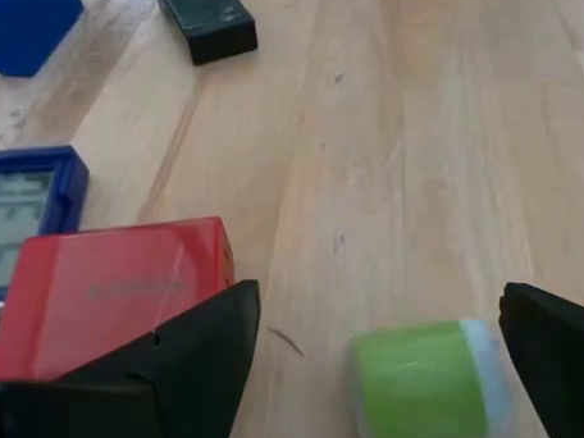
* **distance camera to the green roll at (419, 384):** 0.10 meters
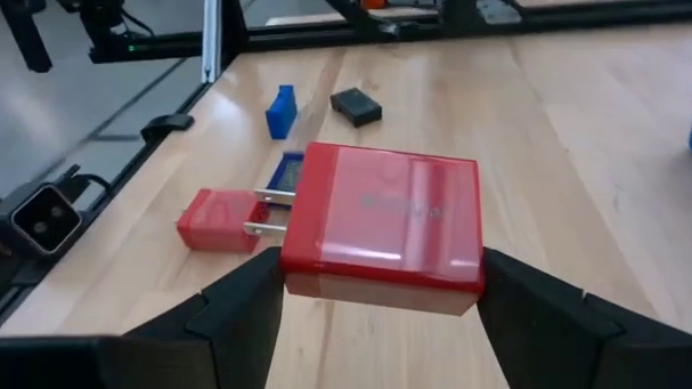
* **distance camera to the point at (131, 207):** 0.34 meters
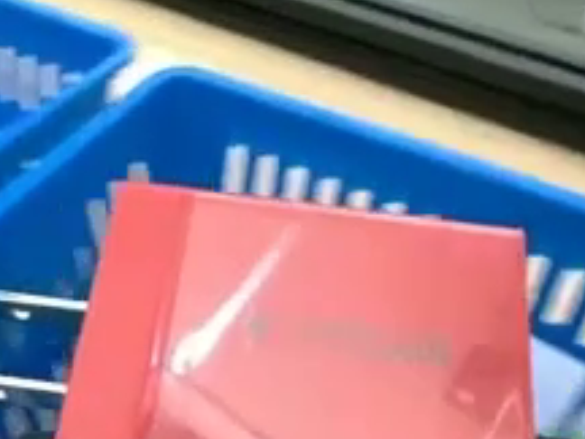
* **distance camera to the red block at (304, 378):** 0.10 meters
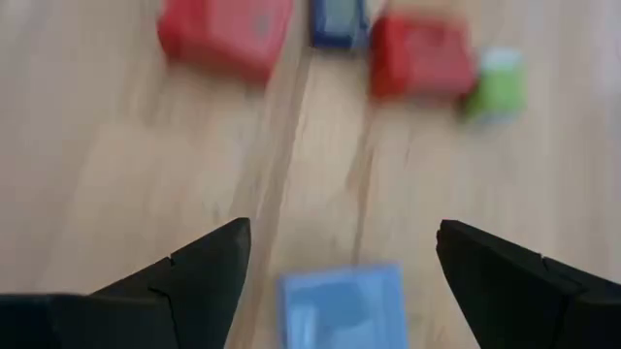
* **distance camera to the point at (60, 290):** 0.13 meters
